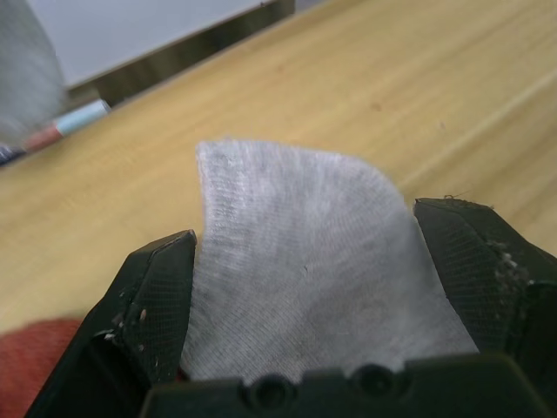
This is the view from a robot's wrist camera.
Question: Is it the case that the spot at pixel (310, 113) is closer to the camera than the light grey sock located at (305, 278)?
A) Yes
B) No
Answer: B

Question: How far does the spot at pixel (382, 240) lie from the point of view of this shot?
A) 10 centimeters
B) 20 centimeters
Answer: A

Question: How far does the spot at pixel (523, 345) lie from the point of view of this shot?
A) 13 centimeters
B) 6 centimeters
Answer: B

Question: Tell me how far into the scene the spot at pixel (103, 205) sits, measured from the camera.
A) 4 centimeters
B) 8 centimeters
C) 14 centimeters
Answer: C

Question: between the spot at pixel (361, 113) and the spot at pixel (519, 339) which is further from camera
A) the spot at pixel (361, 113)
B) the spot at pixel (519, 339)
Answer: A

Question: dist the light grey sock located at (305, 278) to the spot at pixel (310, 113)?
A) 9 centimeters
B) 1 centimeter
C) 2 centimeters
D) 4 centimeters
Answer: A

Question: Taking 28 centimeters as the threshold, is the spot at pixel (121, 185) beyond it from the camera?
A) Yes
B) No
Answer: B

